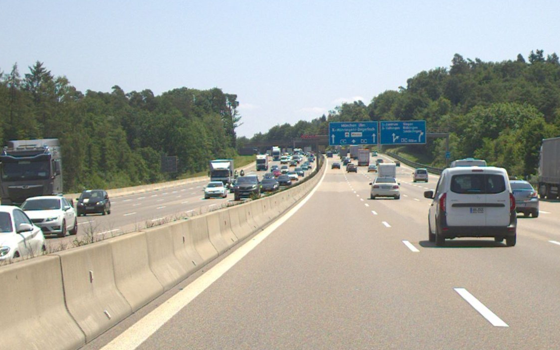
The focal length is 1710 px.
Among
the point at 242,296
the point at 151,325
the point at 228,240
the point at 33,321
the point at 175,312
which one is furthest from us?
the point at 228,240

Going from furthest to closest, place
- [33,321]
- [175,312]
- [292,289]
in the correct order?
1. [292,289]
2. [175,312]
3. [33,321]

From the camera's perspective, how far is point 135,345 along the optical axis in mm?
15463

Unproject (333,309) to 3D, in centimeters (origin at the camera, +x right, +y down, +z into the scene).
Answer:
(62, 155, 1979)

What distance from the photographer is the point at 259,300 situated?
20967 millimetres

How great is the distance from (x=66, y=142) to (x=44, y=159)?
1.25 metres

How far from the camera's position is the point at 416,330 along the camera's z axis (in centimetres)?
1696

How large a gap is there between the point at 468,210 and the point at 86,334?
2217cm

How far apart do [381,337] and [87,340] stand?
120 inches

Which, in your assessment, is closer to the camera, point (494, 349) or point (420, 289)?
point (494, 349)

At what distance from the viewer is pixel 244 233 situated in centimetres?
3831

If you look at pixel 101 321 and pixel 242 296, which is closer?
pixel 101 321

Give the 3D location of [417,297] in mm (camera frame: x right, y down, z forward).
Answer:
(1746, 1549, 21541)

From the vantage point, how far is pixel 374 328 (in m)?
17.3

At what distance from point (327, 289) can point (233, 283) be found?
1664 mm

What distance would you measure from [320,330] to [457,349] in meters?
2.13

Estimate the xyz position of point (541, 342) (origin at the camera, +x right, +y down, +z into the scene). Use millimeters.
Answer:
(2418, 1546, 15699)

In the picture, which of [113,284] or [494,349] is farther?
[113,284]

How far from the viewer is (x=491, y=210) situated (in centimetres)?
3650

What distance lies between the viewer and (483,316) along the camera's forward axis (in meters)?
18.7

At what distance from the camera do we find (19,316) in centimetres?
1287

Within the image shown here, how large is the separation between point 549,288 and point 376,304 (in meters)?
4.23

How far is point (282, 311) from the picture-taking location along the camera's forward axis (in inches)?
755
